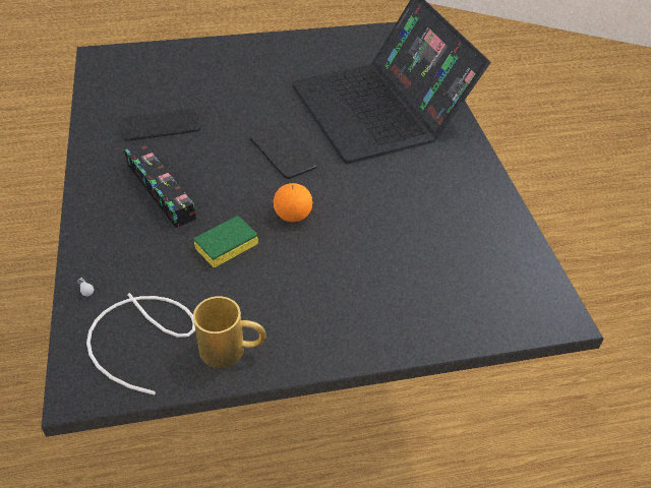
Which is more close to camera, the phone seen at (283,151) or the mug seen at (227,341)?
Pretty sure it's the mug.
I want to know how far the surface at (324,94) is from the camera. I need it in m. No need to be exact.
Its depth is about 1.5 m.
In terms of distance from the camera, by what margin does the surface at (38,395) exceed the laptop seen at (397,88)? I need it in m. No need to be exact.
The surface at (38,395) sits 0.4 m further back.
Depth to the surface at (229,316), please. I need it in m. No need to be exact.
I'd estimate 1.1 m.
